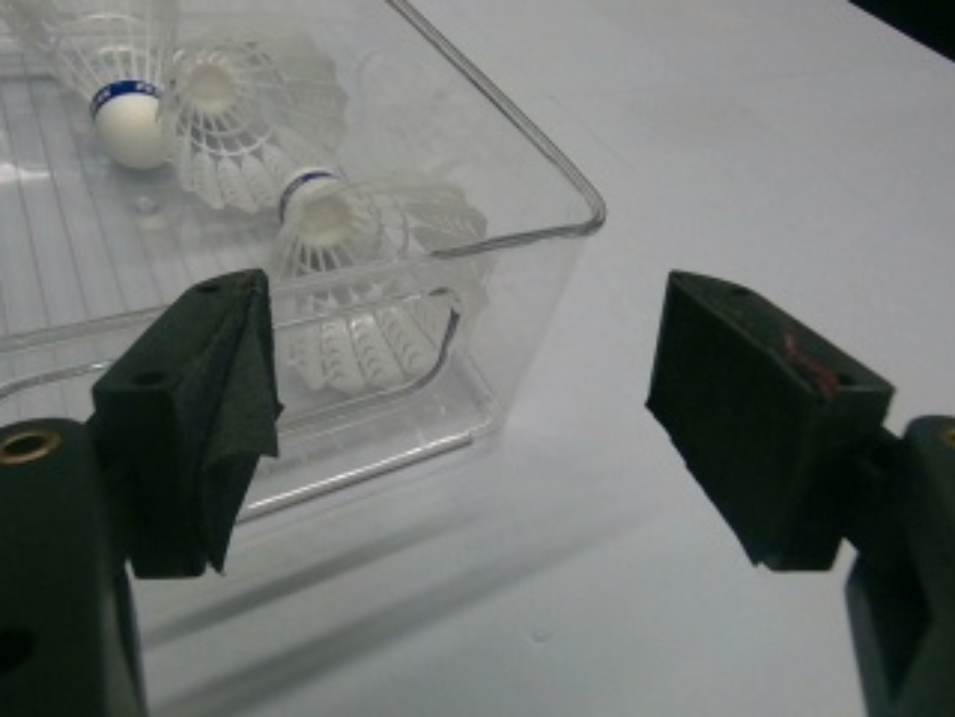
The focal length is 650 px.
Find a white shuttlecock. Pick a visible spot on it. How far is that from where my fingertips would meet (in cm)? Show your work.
Where the fingertips would meet: pixel (462, 331), depth ≈ 10.8 cm
White shuttlecock: pixel (255, 97), depth ≈ 24.0 cm
Ahead = object depth − fingertip depth = 24.0 − 10.8 = 13.2 cm
Right of the fingertips ≈ -7.1 cm
Down from the fingertips ≈ -9.3 cm
Distance = √(ahead² + right² + down²) = √(13.2² + (-7.1)² + (-9.3)²) = 17.6 cm
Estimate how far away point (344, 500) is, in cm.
16.4
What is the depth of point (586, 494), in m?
0.180
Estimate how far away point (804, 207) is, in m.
0.317
